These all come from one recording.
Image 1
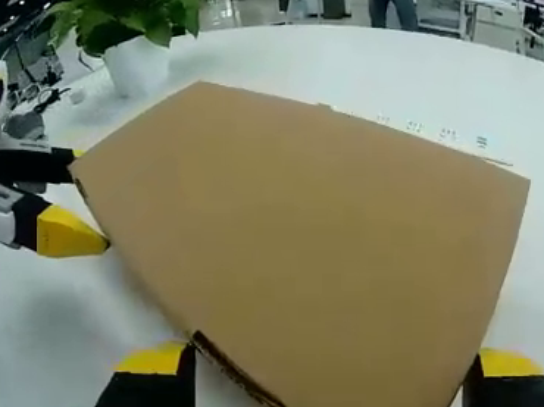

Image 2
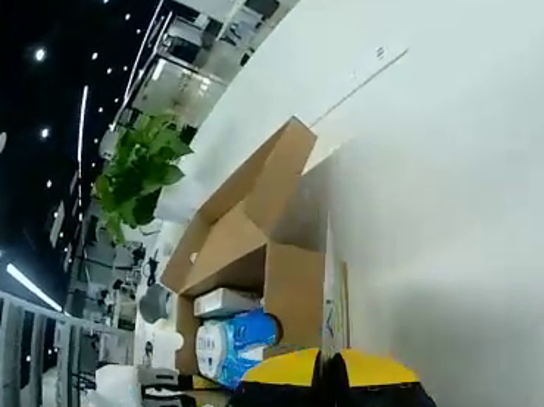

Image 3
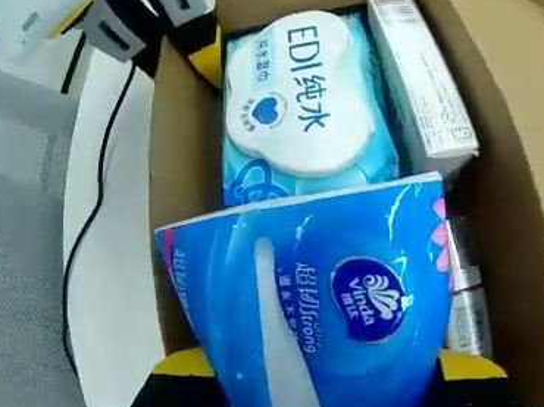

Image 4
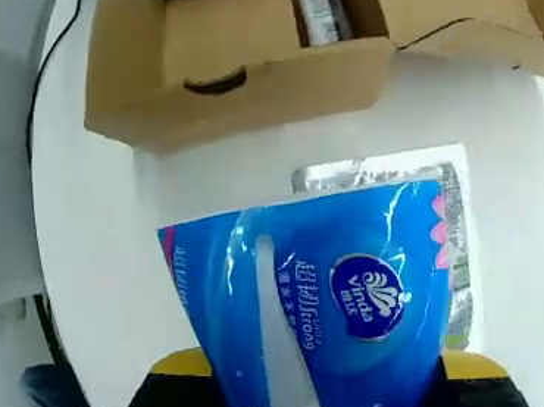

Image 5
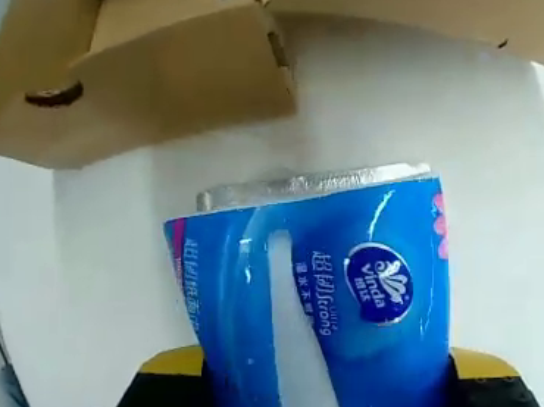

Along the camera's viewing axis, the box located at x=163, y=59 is 8cm out.
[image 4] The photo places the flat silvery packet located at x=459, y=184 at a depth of 18cm.
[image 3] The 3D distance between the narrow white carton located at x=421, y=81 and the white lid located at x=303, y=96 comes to 6cm.
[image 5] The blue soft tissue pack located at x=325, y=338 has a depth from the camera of 7cm.
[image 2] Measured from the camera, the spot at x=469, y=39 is 23cm away.
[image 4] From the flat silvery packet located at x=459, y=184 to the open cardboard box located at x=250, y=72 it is 15cm.
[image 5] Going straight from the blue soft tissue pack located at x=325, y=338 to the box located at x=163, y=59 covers 9cm.
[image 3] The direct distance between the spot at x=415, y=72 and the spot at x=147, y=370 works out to 26cm.
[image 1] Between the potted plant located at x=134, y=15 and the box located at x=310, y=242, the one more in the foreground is the box.
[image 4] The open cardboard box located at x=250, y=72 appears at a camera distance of 12cm.
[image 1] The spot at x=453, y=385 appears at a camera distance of 7cm.
